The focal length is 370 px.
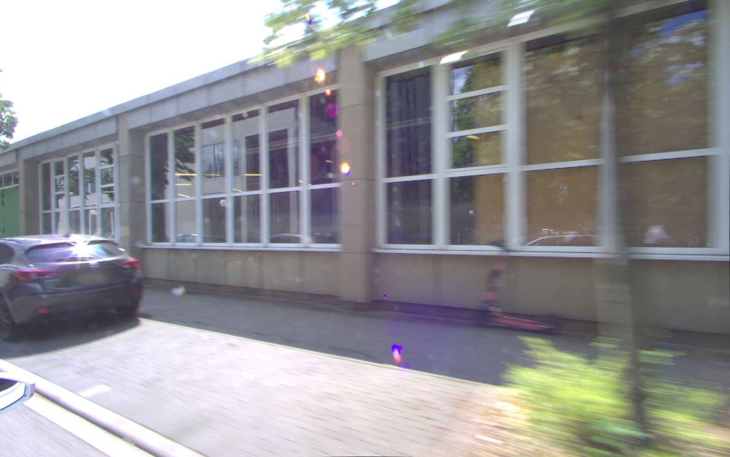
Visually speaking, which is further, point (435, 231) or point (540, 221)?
point (435, 231)

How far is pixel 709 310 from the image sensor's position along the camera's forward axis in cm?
438

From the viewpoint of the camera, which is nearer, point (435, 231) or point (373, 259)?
point (373, 259)

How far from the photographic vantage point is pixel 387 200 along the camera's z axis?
6.91 metres

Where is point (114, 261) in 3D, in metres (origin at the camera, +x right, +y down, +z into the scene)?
(-3.99, 0.40, 5.93)

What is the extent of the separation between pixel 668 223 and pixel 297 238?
707 cm

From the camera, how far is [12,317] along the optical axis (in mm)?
5186

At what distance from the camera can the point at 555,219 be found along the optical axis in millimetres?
5522

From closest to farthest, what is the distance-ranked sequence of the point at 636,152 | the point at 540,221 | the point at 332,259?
the point at 636,152 → the point at 540,221 → the point at 332,259

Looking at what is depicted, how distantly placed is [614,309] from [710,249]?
1237 mm

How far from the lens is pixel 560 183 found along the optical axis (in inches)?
212

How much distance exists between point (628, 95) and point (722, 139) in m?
3.64

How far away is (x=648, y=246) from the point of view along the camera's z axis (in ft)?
6.91

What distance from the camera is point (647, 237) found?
81.6 inches

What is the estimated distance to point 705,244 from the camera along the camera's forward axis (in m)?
4.59

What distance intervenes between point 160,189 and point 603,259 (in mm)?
11248

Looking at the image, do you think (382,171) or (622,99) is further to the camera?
(382,171)

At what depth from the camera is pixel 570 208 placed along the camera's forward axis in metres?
5.41

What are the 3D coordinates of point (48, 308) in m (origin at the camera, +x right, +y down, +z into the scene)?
(-4.44, 0.98, 5.22)

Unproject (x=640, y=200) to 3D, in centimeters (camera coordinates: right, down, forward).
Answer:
(155, -19, 211)

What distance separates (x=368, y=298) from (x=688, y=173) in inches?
186

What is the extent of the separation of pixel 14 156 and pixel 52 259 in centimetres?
1396

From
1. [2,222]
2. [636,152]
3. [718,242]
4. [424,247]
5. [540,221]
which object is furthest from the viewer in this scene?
[2,222]
